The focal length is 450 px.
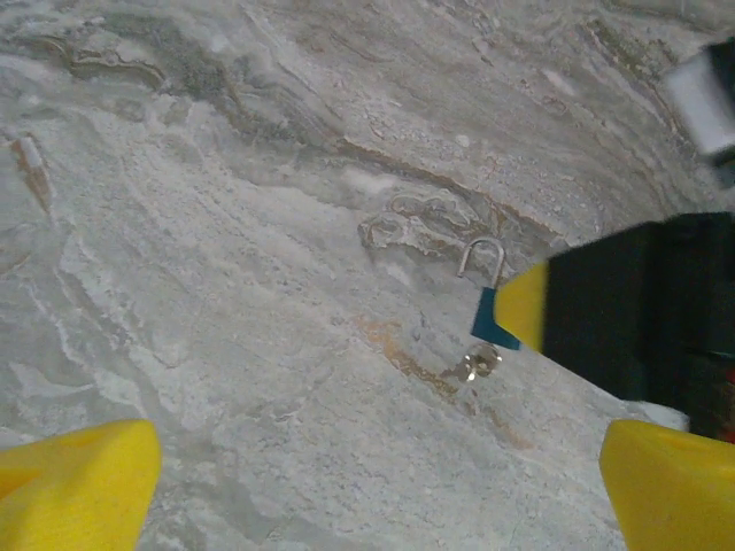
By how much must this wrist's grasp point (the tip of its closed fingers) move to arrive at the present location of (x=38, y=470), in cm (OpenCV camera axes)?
(-5.4, -0.3, -2.2)

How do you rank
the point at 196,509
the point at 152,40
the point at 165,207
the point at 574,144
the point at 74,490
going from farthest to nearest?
1. the point at 574,144
2. the point at 152,40
3. the point at 165,207
4. the point at 196,509
5. the point at 74,490

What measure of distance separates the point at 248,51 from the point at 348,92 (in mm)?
70

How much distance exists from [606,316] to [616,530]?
0.191 metres

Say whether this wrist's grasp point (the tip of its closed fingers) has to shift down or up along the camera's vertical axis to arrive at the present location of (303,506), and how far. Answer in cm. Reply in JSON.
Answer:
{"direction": "down", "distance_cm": 7.8}

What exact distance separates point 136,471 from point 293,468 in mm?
148

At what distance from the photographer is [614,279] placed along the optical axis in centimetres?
13.1

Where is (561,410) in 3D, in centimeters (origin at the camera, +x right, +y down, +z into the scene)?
(11.7, 8.0, 26.7)

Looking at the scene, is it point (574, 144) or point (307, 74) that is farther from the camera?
point (574, 144)

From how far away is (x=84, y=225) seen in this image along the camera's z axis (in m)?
0.234

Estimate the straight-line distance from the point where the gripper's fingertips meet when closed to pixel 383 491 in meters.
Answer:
0.156

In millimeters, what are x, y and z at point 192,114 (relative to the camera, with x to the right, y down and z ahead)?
(-104, -97, 270)

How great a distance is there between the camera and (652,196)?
339 mm

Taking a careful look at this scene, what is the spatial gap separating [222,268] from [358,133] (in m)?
0.126

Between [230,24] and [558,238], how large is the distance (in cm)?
26.3

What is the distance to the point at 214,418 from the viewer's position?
221 millimetres

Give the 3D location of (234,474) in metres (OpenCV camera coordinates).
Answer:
(-0.063, 0.096, 0.215)

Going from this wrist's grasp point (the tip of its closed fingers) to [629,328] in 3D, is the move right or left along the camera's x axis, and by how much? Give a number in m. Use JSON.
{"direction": "right", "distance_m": 0.073}

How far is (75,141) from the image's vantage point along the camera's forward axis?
0.811 ft

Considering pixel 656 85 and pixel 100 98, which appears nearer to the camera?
pixel 100 98

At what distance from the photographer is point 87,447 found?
0.078 meters

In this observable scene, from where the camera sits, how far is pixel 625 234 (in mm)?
129

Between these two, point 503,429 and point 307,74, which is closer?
point 503,429

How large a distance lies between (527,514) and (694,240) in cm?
18.5

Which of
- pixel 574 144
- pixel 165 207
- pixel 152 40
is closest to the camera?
pixel 165 207

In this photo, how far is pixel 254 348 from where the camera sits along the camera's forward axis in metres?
0.236

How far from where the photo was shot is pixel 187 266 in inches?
9.47
